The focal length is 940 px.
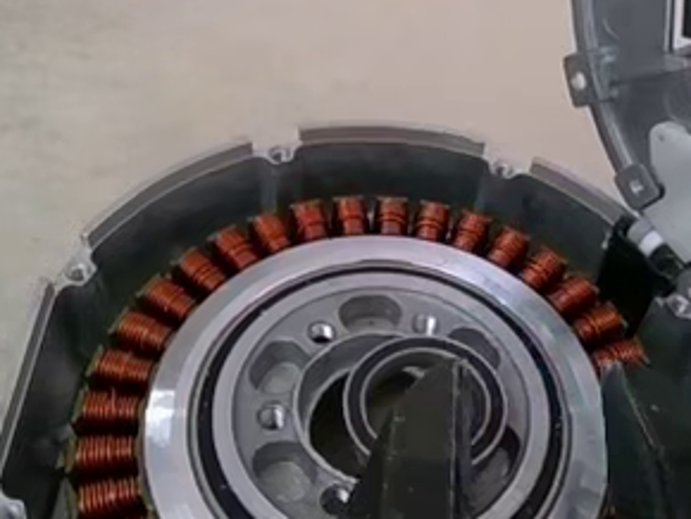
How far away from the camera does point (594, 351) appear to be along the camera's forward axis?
4.30 inches

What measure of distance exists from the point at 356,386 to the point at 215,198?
1.61 inches

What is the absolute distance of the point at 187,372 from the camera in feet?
0.375

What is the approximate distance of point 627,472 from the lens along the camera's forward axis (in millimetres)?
81

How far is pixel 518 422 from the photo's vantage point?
10.3 centimetres

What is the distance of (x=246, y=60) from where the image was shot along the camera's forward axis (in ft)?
0.639

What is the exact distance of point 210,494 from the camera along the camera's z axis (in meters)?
0.107

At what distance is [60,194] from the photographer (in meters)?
0.172

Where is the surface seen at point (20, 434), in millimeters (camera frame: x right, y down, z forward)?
(-37, 20, 111)

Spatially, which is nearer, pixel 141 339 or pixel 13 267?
pixel 141 339

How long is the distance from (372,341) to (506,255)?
0.069 ft

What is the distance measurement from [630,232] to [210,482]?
0.061 metres

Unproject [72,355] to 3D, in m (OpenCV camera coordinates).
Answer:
(-0.035, 0.012, 0.123)

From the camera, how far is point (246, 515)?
4.14 inches

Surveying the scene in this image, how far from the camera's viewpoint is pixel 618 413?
86 mm

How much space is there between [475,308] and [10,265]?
0.089m

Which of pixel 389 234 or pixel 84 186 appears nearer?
pixel 389 234

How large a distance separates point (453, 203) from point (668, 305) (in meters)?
0.035

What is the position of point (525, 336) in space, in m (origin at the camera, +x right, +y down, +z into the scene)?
(0.021, 0.009, 0.108)

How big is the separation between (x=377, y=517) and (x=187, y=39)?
0.147 m

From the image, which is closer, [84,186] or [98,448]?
[98,448]
